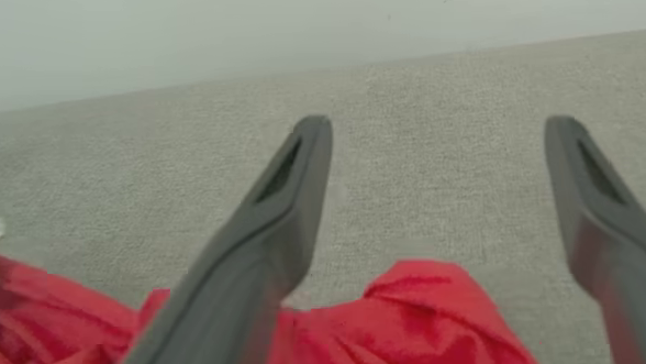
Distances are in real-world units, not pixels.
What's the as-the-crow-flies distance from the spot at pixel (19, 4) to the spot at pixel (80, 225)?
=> About 461 millimetres, straight-line.
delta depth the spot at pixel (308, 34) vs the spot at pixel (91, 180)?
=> Roughly 235 millimetres farther from the camera.
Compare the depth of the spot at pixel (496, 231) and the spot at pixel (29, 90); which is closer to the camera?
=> The spot at pixel (496, 231), it seems.
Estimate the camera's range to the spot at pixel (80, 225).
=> Depth: 375 millimetres.
